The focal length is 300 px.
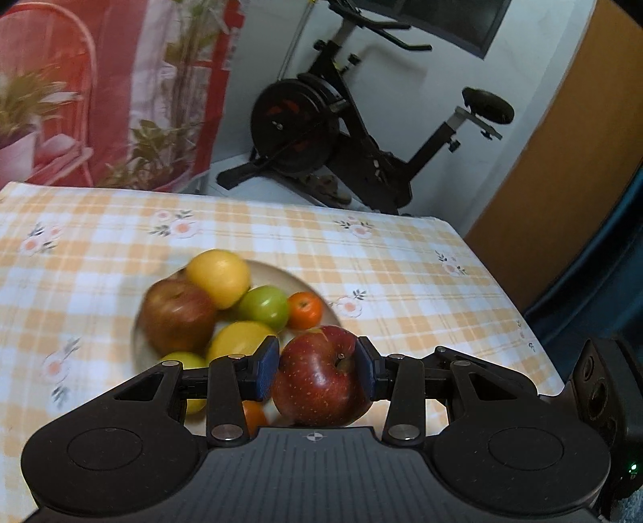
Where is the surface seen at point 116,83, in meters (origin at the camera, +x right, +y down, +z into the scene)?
(-0.423, -0.403, 0.440)

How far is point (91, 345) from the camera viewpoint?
212 millimetres

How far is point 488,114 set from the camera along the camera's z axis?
815 millimetres

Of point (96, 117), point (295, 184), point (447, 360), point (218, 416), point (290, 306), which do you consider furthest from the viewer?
point (295, 184)

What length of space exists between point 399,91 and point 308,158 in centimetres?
55.3

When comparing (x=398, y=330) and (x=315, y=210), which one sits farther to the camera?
(x=315, y=210)

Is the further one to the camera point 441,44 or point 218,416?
point 441,44

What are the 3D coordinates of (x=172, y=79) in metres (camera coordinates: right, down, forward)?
(-0.363, -0.492, 0.585)

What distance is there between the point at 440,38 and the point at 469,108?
44.6cm

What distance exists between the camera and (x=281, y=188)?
144.5 centimetres

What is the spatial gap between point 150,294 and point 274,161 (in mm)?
1315

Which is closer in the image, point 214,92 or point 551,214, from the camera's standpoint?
point 551,214

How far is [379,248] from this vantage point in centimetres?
45.9

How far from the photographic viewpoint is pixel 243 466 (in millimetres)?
49

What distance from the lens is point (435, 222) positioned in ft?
1.998

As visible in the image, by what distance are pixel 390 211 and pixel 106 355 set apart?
1.209m

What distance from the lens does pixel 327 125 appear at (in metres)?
1.161

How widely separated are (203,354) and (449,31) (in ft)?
5.247

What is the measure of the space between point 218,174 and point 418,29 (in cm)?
118.9

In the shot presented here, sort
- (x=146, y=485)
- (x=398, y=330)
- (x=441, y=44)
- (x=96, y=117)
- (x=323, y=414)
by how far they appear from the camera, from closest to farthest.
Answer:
(x=146, y=485), (x=323, y=414), (x=398, y=330), (x=96, y=117), (x=441, y=44)

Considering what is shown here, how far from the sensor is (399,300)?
0.386 metres

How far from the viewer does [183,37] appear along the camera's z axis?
1.691ft

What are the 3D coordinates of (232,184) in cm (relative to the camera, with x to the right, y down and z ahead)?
(-38.7, -41.2, 134.1)
